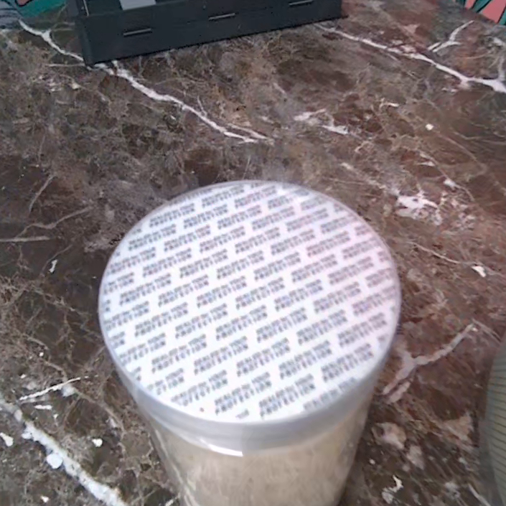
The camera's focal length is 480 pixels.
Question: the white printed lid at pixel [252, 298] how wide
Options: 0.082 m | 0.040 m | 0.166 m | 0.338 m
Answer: 0.082 m

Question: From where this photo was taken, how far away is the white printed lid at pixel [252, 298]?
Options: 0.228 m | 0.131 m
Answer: 0.131 m

